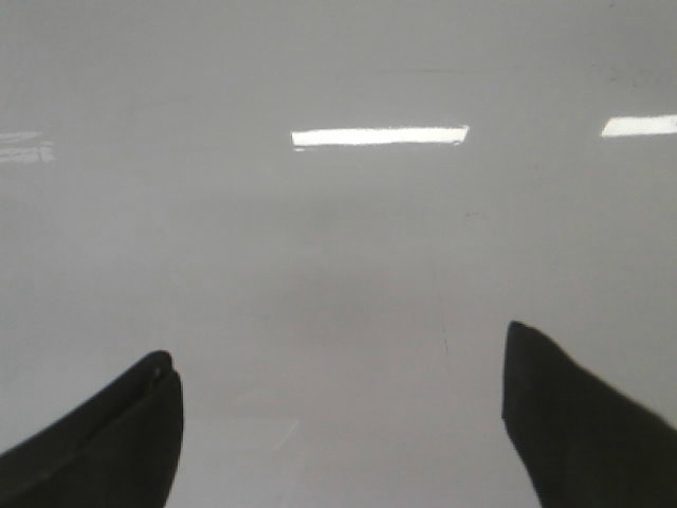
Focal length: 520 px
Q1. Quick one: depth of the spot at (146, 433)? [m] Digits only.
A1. 0.097

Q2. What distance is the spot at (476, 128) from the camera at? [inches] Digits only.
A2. 13.9

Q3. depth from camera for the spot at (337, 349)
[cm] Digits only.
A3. 37.8

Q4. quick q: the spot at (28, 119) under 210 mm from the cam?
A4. nope

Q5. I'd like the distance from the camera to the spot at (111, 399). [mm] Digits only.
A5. 91

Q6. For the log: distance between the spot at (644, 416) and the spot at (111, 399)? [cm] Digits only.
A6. 8.7

